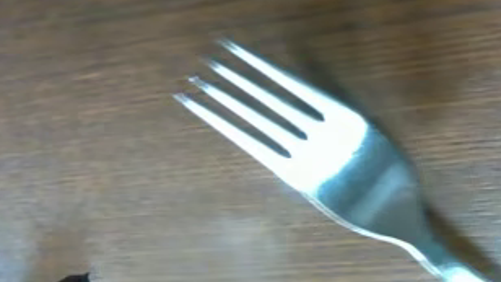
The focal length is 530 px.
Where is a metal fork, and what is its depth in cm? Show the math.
Pixel: (332, 155)
Edges: (346, 226), (401, 153)
Apparent span = √((401 − 346)² + (226 − 153)²) = 91 px
Physical span ≈ 2.5 cm
Distance from the camera = focal length × physical span ÷ apparent span = 530 × 2.5 ÷ 91 = 14.6 cm
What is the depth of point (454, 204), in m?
0.138
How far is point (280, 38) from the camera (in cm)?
13.9
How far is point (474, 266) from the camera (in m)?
0.140
